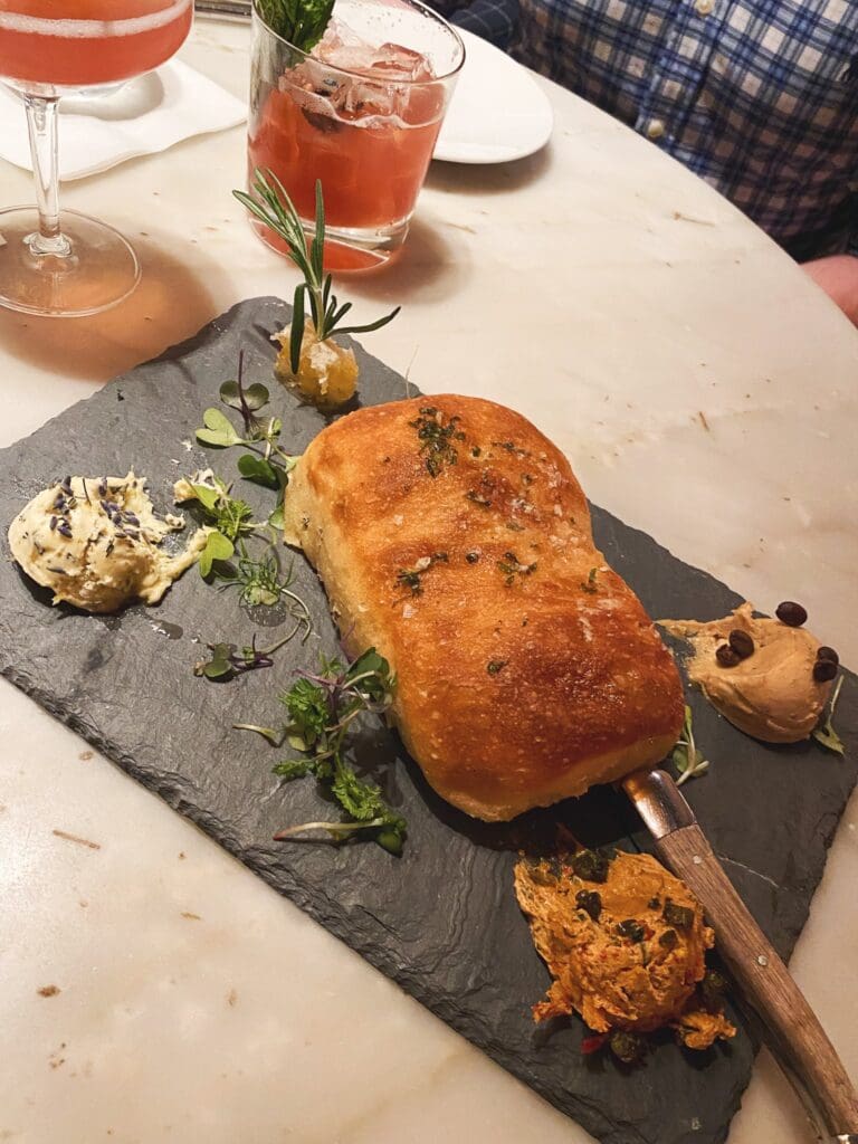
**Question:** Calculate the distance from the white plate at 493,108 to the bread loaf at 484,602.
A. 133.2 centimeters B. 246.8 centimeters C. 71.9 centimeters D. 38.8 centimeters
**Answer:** D.

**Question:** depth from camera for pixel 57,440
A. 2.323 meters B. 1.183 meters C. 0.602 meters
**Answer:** C.

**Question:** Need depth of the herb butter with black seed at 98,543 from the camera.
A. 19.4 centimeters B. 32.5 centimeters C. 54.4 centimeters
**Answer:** C.

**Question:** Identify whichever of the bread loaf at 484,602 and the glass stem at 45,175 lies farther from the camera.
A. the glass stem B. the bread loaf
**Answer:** A.

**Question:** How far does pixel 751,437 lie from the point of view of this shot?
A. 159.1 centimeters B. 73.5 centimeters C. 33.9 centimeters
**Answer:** B.

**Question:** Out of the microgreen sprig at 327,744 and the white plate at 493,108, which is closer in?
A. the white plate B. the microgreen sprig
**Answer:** B.

